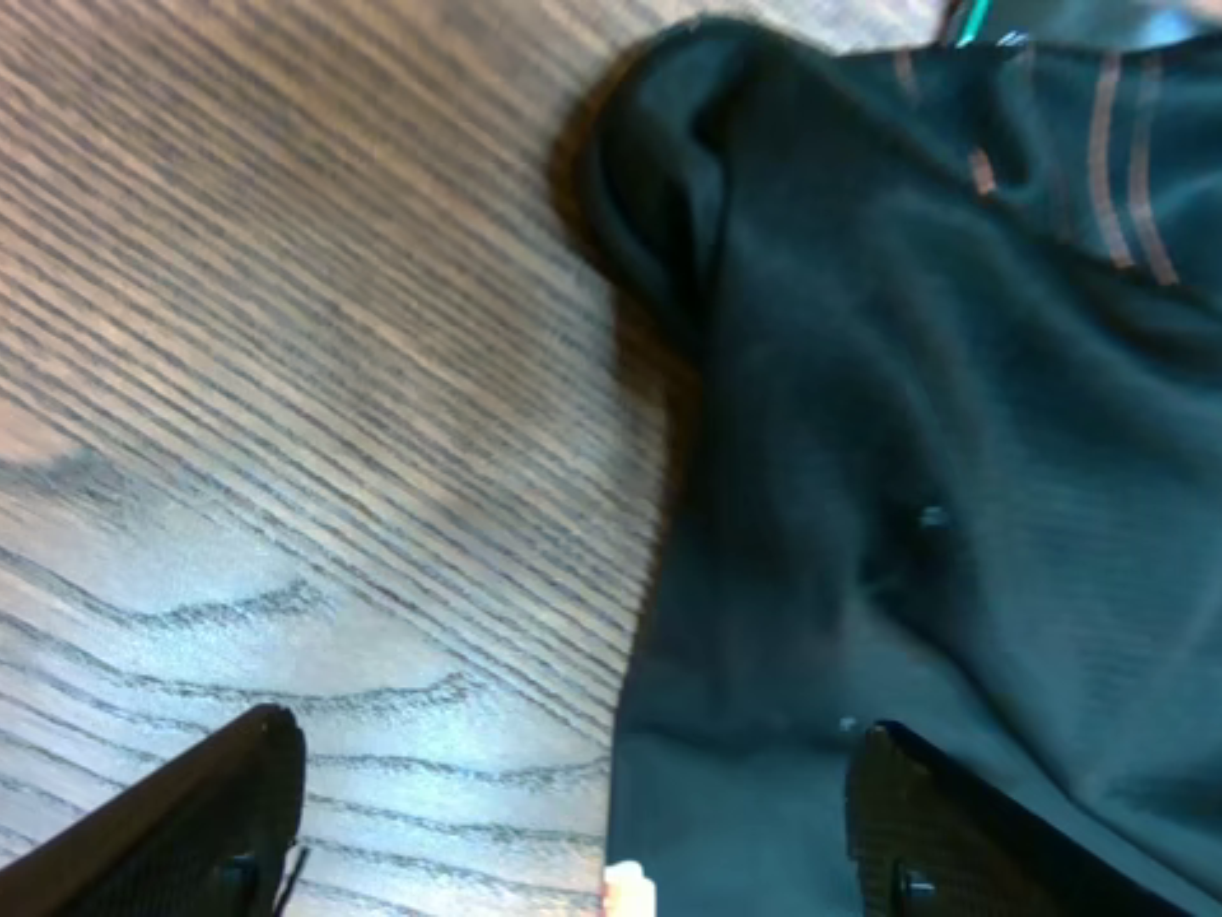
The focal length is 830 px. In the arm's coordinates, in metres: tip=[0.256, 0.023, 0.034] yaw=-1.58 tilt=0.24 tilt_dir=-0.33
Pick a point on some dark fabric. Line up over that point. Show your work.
Dark fabric: at (1006, 266)
Spot straight below the gripper: (557, 602)
Offset right in the image: about 0.062 m
Offset up in the image: about 0.056 m
Image right, in the arm's axes = (cos(yaw), sin(yaw)) = (cos(-1.58), sin(-1.58)) = (-0.009, -1.000)
Image up, in the arm's axes = (-sin(yaw), cos(yaw)) = (1.000, -0.009)
Move = offset right * image right + offset up * image up = 0.062 * (-0.009, -1.000) + 0.056 * (1.000, -0.009) = (0.055, -0.063) m
New position = tip + move = (0.256, 0.023) + (0.055, -0.063) = (0.311, -0.040) m
Distance to move = sqrt(0.055^2 + (-0.063)^2) = 0.084 m
Already lined up (within 0.02 m)? 0.084 >= 0.02, so no
